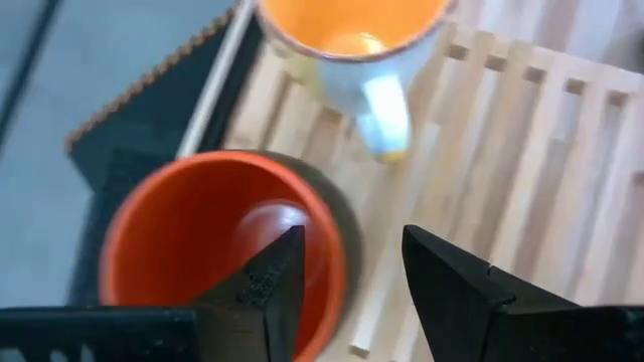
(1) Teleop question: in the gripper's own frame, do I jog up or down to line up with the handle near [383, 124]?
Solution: The gripper should go up.
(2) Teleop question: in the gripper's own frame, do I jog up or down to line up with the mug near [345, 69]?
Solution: Shift up.
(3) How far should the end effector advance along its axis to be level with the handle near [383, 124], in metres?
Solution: Close to 0.038 m.
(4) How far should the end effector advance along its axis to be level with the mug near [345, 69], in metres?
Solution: Close to 0.024 m.
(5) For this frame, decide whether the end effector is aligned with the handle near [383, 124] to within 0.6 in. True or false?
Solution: false
